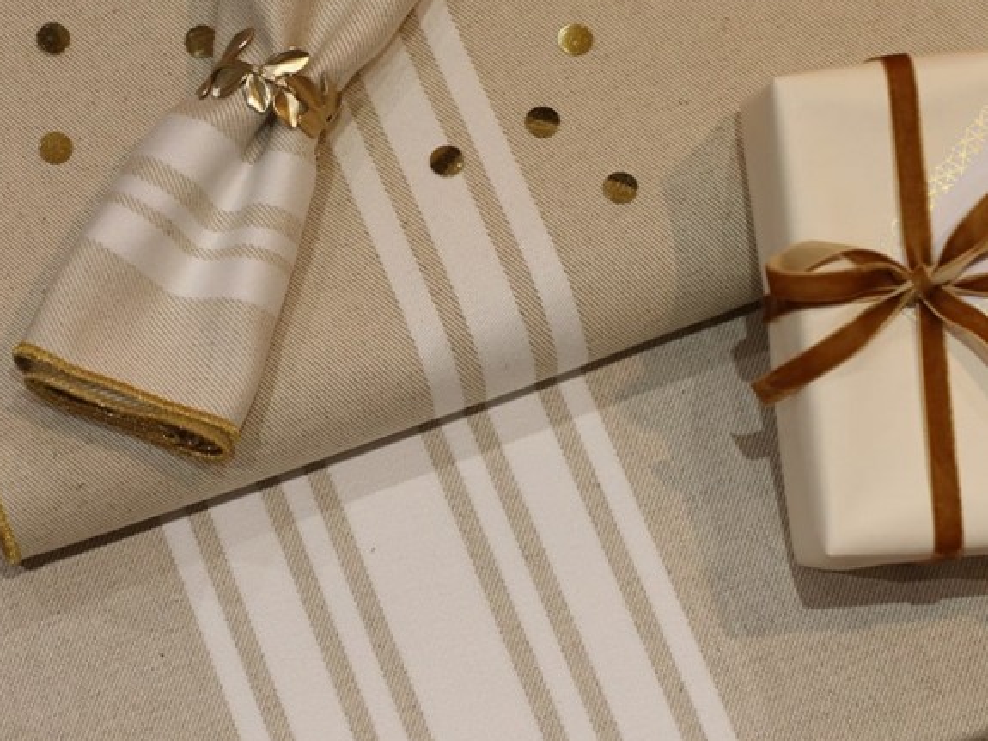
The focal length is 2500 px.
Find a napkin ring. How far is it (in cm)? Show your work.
Pixel: (275, 86)
Edges: (215, 64), (339, 112)
Size in pixels = sqrt((339 - 215)^2 + (112 - 64)^2) = 133 px
Actual size ≈ 5.0 cm
Depth = focal length * actual size / size in pixels = 2500 * 5.0 / 133 = 94.0 cm
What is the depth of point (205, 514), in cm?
98.9
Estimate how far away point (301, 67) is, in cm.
94.3
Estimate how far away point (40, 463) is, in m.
0.93
